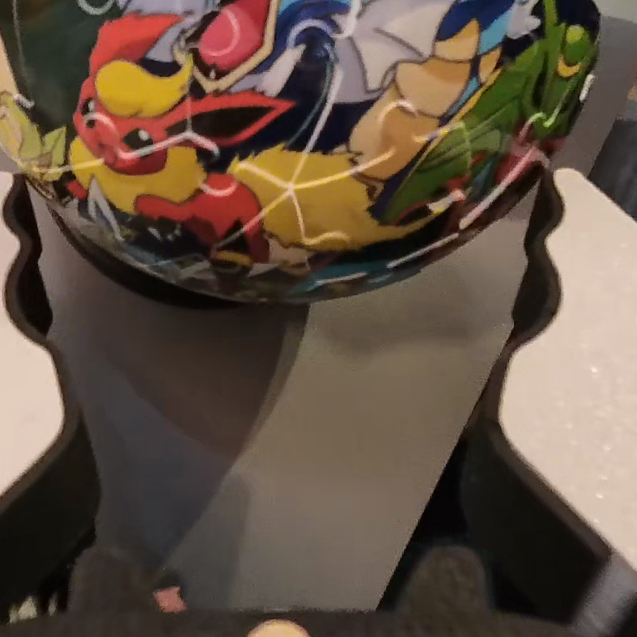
(1) What's the depth of pixel (215, 409) in this frame (centimetres)? Roughly is fine. Just the number.
Solution: 17
(2) Check which of pixel (367, 152) and pixel (67, 313) is farther from the camera.
Solution: pixel (67, 313)
(3) Does the gap between the lens and pixel (499, 256) exceed 50 centimeters?
Solution: no
(4) How far away from the viewer does pixel (464, 554) sit (centimetres)? Roughly is fine. Just the number.
Solution: 6
(5) Tell which is farther away: pixel (155, 386) or pixel (289, 97).
Solution: pixel (155, 386)
